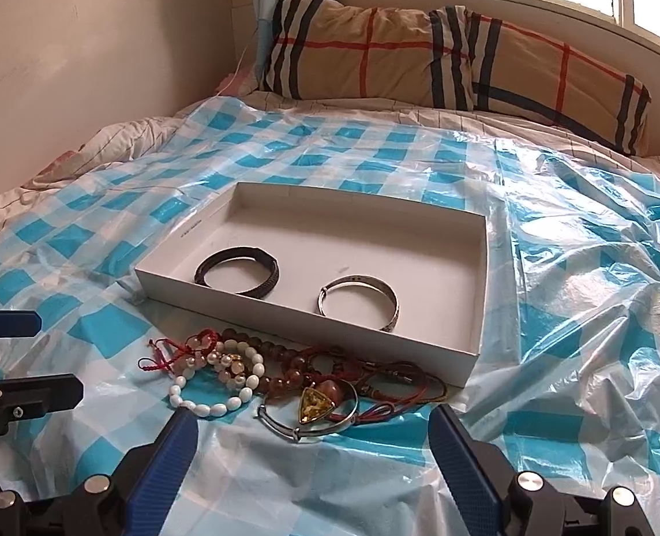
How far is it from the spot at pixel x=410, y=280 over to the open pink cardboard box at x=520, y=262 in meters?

not in this picture

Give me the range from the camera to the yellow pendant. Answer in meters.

0.187

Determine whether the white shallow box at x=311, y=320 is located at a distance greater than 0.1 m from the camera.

yes

